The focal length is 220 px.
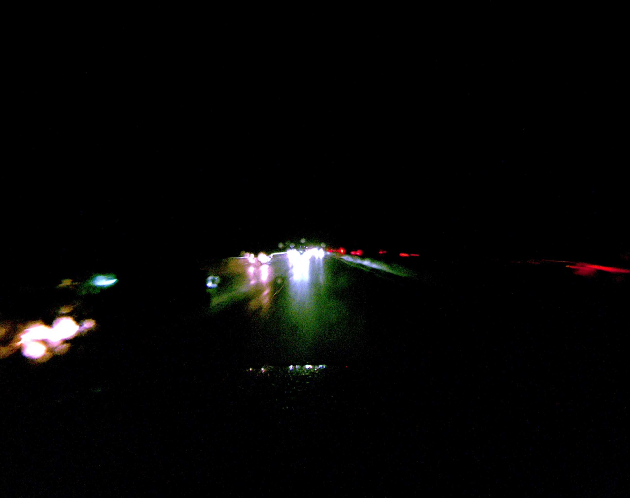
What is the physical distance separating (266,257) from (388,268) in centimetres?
1969

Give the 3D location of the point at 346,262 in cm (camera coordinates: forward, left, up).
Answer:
(2522, -348, -122)

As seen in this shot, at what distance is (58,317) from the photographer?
311 centimetres

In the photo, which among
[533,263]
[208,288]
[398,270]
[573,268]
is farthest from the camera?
[533,263]

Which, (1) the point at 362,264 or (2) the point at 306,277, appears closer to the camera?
(2) the point at 306,277

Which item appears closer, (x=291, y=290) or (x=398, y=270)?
(x=291, y=290)

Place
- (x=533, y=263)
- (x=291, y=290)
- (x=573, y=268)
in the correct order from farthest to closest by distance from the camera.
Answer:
(x=533, y=263) → (x=573, y=268) → (x=291, y=290)

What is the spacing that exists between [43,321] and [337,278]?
10006 millimetres

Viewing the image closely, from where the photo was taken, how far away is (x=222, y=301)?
23.9 ft

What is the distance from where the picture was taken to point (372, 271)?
1370cm

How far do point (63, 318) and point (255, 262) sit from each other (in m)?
24.6

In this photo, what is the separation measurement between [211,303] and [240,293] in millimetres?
2598

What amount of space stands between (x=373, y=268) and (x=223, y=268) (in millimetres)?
15155

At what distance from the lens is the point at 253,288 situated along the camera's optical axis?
390 inches

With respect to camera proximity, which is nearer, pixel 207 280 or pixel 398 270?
pixel 207 280

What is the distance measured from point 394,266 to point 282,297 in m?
5.48

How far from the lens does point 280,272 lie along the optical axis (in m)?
16.4

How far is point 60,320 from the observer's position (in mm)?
3092

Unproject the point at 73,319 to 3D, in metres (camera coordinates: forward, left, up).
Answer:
(3.08, 3.38, -0.95)

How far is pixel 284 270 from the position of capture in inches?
725

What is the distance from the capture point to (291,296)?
7895 mm

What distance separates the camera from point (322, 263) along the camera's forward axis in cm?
2295

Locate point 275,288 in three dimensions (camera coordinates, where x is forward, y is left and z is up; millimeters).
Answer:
(9724, 1774, -1627)
